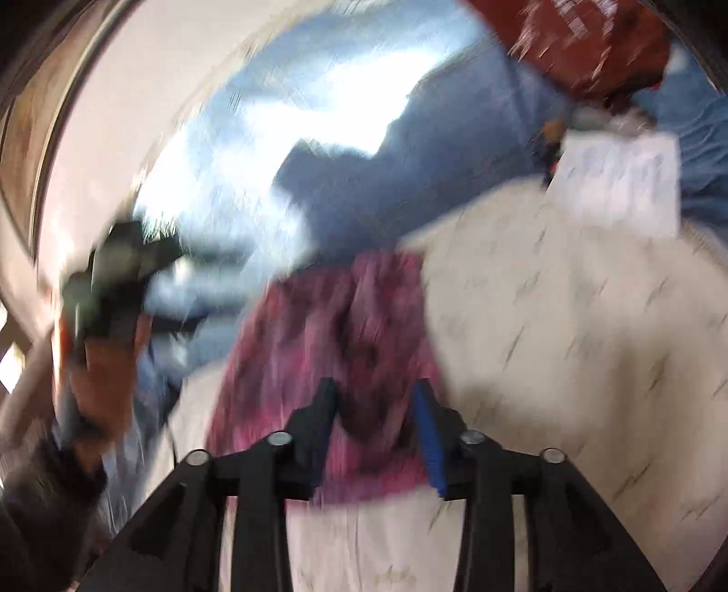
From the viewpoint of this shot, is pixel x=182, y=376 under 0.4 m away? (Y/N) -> N.
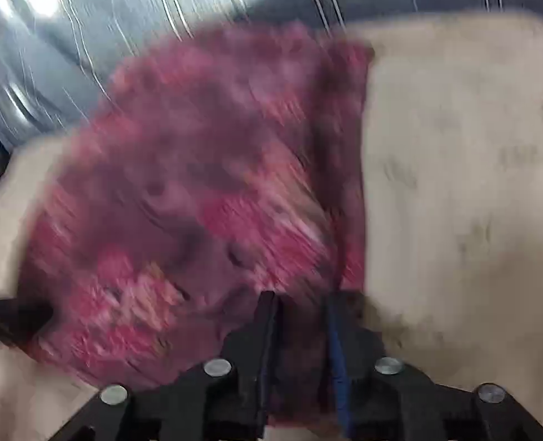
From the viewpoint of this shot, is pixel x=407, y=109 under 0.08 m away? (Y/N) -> N.
